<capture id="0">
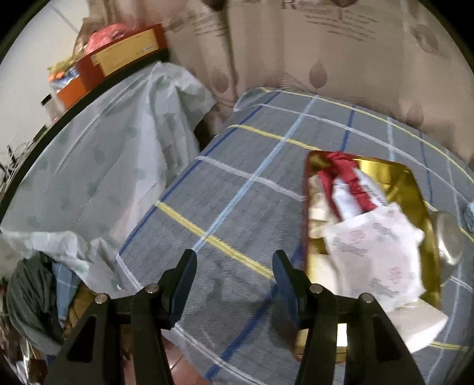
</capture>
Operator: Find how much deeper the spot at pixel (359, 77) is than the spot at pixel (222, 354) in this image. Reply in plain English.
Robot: About 5.8 inches.
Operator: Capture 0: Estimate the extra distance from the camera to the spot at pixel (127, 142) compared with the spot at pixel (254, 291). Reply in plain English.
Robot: 14.4 inches, approximately.
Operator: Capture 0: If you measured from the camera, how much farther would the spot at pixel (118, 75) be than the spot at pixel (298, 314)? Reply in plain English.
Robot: Estimated 12.9 inches.
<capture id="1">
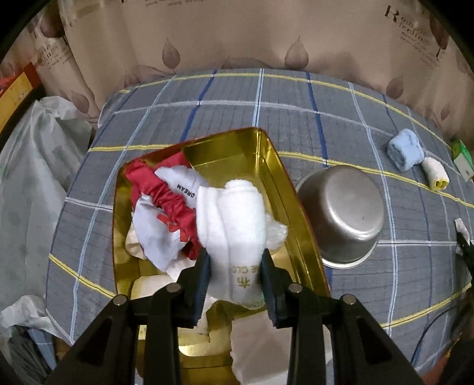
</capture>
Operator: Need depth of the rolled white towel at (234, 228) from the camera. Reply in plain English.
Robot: 4.3 inches.
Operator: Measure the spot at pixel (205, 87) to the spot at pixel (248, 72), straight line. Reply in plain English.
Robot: Around 4.1 inches, point to point.
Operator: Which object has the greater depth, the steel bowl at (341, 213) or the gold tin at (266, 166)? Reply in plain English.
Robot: The more distant is the gold tin.
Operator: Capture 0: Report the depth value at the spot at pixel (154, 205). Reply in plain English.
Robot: It's about 10.5 inches away.
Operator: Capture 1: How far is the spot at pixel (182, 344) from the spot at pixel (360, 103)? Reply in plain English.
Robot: That's roughly 19.0 inches.
